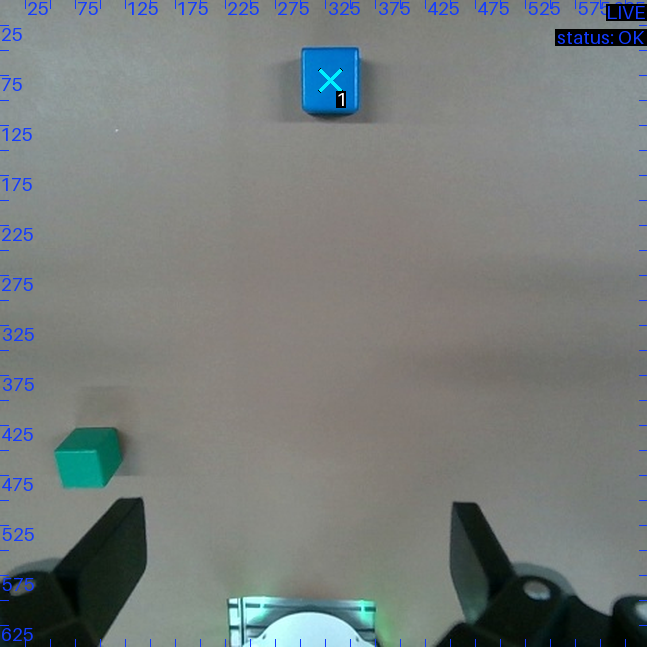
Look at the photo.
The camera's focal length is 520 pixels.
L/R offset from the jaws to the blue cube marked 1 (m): right 0.008
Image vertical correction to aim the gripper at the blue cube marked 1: up
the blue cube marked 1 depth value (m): 0.442
